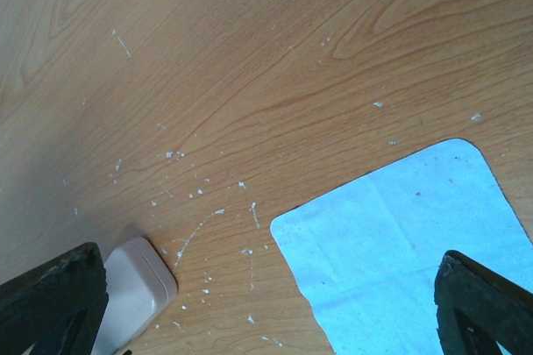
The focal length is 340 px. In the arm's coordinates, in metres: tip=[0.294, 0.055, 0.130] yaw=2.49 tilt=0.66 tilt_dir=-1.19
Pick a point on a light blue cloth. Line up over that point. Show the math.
Light blue cloth: pixel (363, 249)
Where the gripper would land: (390, 169)
Gap right in the image ≈ -0.014 m
Gap up in the image ≈ -0.052 m
Image right, in the arm's axes = (cos(yaw), sin(yaw)) = (cos(2.49), sin(2.49)) = (-0.795, 0.606)
Image up, in the arm's axes = (-sin(yaw), cos(yaw)) = (-0.606, -0.795)
Move = gap right · image right + gap up · image up = -0.014 · (-0.795, 0.606) + (-0.052) · (-0.606, -0.795) = (0.043, 0.033) m
Target = tip + move = (0.294, 0.055) + (0.043, 0.033) = (0.337, 0.088) m
Distance to move = √(0.043² + 0.033²) = 0.054 m
Lined up already (within 0.02 m)? 0.054 ≥ 0.02, so no
